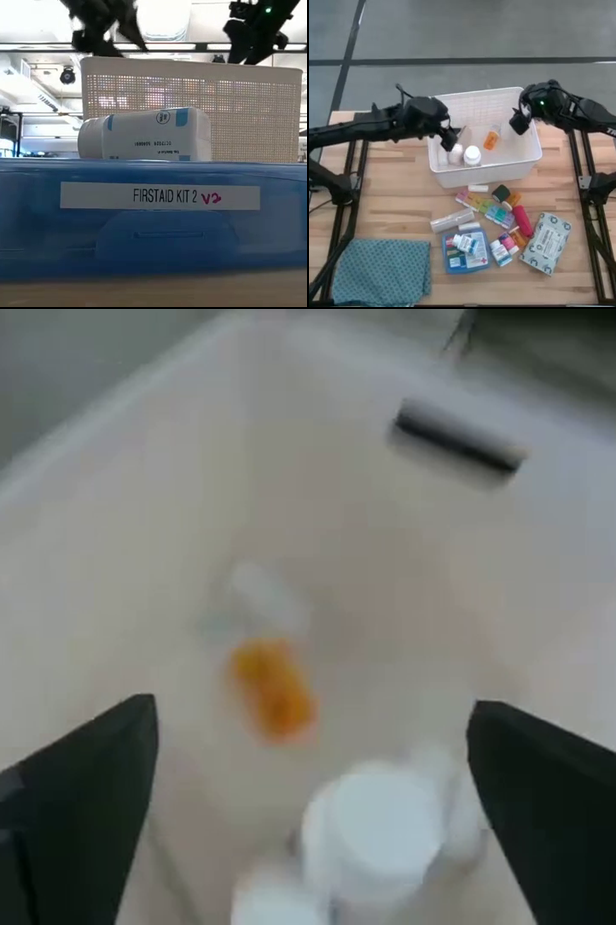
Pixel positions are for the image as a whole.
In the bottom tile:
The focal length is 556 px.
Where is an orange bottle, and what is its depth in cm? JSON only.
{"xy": [272, 686], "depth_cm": 39.5}
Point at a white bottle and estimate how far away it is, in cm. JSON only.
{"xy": [371, 821], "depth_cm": 23.7}
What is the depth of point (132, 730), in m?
0.089
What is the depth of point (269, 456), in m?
0.405
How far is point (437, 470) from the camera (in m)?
0.353
